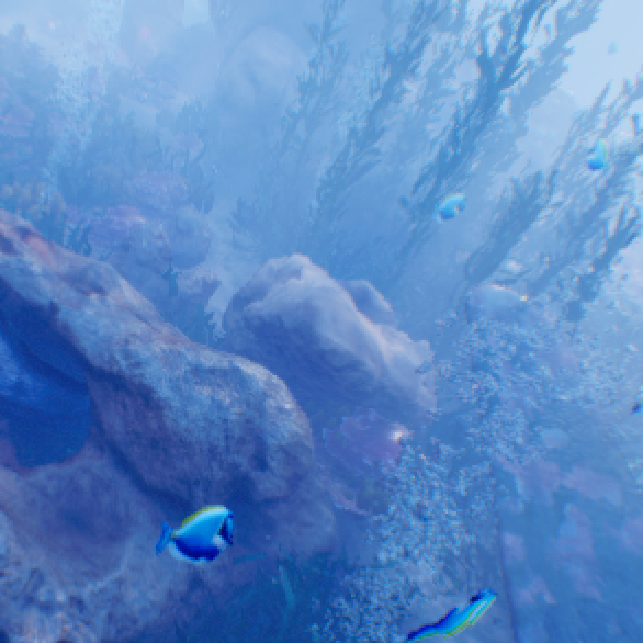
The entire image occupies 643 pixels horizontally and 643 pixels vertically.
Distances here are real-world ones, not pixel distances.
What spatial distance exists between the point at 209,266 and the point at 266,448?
8132 millimetres

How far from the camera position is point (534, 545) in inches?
348

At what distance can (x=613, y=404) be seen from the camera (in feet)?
45.8

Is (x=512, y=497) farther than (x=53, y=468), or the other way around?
(x=512, y=497)

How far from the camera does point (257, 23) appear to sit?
22662 millimetres

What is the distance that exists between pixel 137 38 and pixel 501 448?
2120 cm

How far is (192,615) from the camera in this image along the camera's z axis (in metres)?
7.26

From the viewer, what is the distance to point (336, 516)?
9.30m

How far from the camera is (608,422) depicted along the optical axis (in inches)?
537

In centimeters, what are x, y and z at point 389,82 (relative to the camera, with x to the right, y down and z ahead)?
(110, -432, 1369)

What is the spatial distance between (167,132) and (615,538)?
652 inches

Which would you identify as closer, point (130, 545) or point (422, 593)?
point (130, 545)

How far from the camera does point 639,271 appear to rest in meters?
28.1

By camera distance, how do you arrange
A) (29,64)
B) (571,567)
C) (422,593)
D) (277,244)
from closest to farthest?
(422,593) < (571,567) < (277,244) < (29,64)

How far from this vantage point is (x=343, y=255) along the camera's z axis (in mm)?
17307

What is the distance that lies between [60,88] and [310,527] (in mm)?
16721

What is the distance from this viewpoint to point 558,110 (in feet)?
99.6

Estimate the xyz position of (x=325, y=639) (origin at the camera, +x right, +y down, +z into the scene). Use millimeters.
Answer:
(11, 3342, 7226)

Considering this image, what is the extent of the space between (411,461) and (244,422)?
13.2ft

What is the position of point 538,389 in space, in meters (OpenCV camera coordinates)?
(2.87, 0.99, 10.32)

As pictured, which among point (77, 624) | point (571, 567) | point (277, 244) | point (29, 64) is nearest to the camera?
point (77, 624)

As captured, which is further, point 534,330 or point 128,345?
point 534,330

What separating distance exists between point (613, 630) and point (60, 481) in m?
6.50
